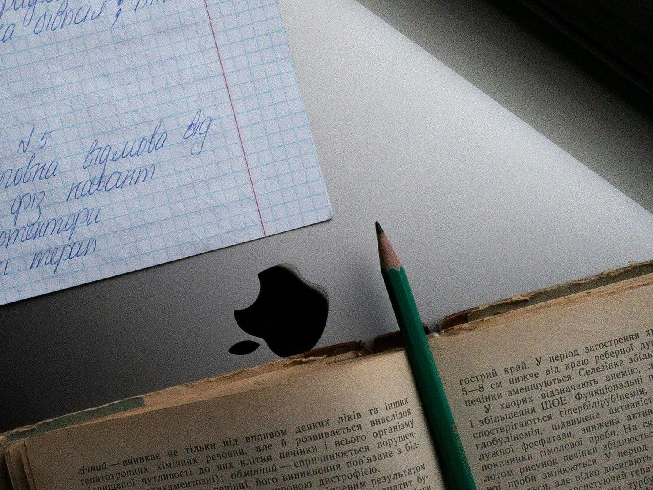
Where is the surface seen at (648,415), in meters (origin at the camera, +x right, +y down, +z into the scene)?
(0.14, 0.08, 0.47)

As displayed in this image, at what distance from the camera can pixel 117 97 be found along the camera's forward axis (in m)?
0.47

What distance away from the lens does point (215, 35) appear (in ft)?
1.57

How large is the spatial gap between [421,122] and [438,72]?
1.0 inches

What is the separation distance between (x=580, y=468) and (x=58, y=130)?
0.91 ft

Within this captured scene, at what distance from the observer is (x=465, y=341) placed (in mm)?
451

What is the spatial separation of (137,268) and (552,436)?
0.20 metres

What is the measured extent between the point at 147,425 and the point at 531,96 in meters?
0.23

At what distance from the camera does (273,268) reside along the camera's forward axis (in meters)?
0.47

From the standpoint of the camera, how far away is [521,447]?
46 cm

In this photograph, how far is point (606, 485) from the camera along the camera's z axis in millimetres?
466

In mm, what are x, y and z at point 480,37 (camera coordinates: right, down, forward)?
(67, -93, 489)

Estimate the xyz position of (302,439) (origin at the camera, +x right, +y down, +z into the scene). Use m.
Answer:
(-0.01, 0.08, 0.43)

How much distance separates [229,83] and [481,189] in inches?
4.9

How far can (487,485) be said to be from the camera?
1.48 feet

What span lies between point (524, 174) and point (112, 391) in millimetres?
207

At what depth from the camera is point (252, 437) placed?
43 cm

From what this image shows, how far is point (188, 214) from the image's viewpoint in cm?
47
